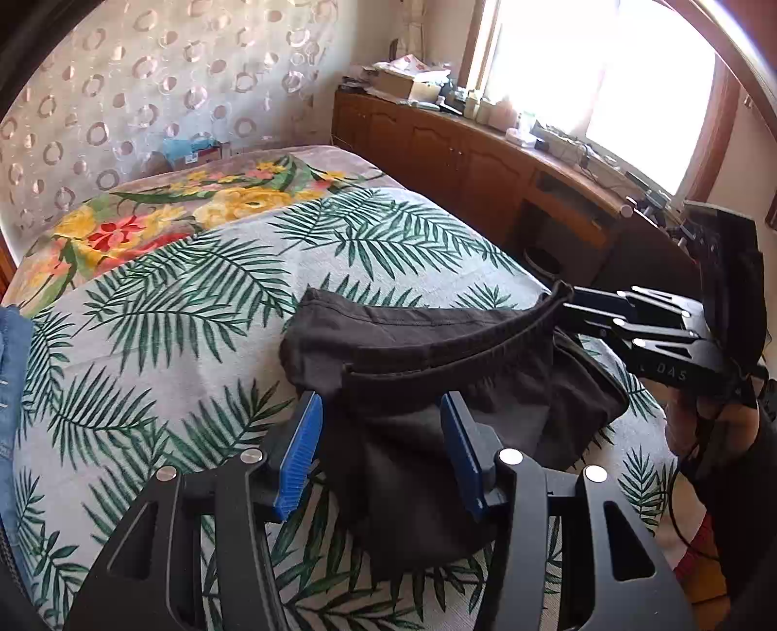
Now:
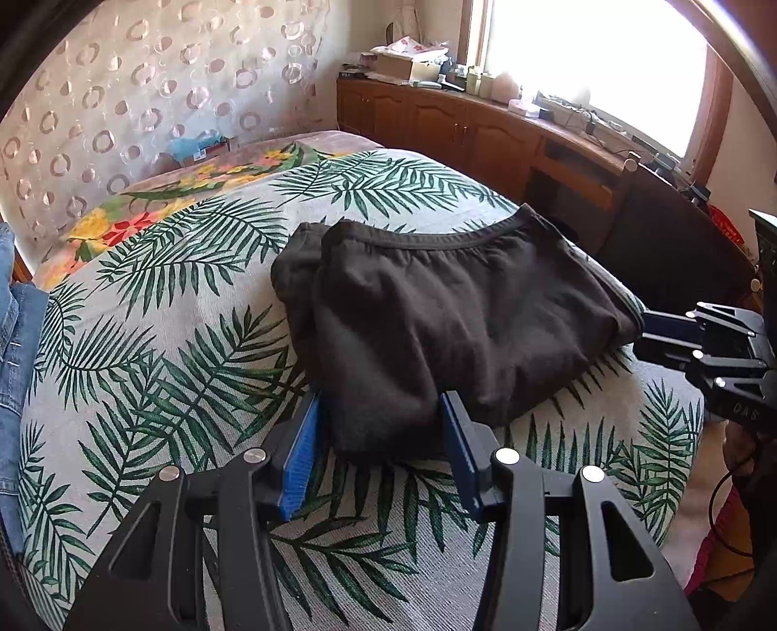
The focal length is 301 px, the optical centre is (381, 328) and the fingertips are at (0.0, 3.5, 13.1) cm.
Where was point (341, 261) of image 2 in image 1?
[352, 345]
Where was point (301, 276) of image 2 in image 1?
[312, 359]
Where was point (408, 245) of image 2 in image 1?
[419, 332]
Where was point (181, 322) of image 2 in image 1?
[183, 389]
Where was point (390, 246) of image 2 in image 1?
[402, 332]
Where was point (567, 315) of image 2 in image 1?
[561, 408]
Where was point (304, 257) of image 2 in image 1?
[314, 336]
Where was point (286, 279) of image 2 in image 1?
[296, 362]
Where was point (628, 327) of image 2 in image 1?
[615, 409]
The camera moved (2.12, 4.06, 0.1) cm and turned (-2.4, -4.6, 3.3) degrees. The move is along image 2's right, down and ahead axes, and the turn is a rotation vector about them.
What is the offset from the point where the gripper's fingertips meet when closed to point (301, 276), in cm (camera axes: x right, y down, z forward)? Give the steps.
In image 1: (312, 359)
Lens distortion: small
With the camera's turn undone = (312, 359) rotated by (2.4, 4.6, -3.3) degrees = (339, 349)
Parallax in y = 349 − 276 = 73 px
Pixels from centre = 349 − 328 = 21 px
Depth = (focal length × move down − pixels from centre × move ahead) ÷ parallax = (301 × 4.06 − 21 × 0.1) ÷ 73 = (1222.06 − 2.1) ÷ 73 = 1219.96 ÷ 73 = 16.7 cm
Right of the camera ≈ -4.6 cm
Down from the camera ≈ -2.9 cm
From the fingertips = (right, down, depth) − fingertips = (-4.6, -2.9, 16.7) − (0.0, 3.5, 13.1) = (-4.6, -6.4, 3.6) cm
Between the fingers? no
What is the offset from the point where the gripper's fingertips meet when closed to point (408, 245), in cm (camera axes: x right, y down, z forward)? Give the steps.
In image 1: (419, 332)
Lens distortion: small
With the camera's turn undone = (419, 332) rotated by (2.4, 4.6, -3.3) degrees = (444, 316)
Parallax in y = 316 − 245 = 71 px
Pixels from centre = 316 − 328 = -12 px
Depth = (focal length × move down − pixels from centre × move ahead) ÷ parallax = (301 × 4.06 − (-12) × 0.1) ÷ 71 = (1222.06 − (-1.2)) ÷ 71 = 1223.26 ÷ 71 = 17.2 cm
Right of the camera ≈ 1.6 cm
Down from the camera ≈ -4.9 cm
From the fingertips = (right, down, depth) − fingertips = (1.6, -4.9, 17.2) − (0.0, 3.5, 13.1) = (1.6, -8.4, 4.1) cm
Between the fingers? no
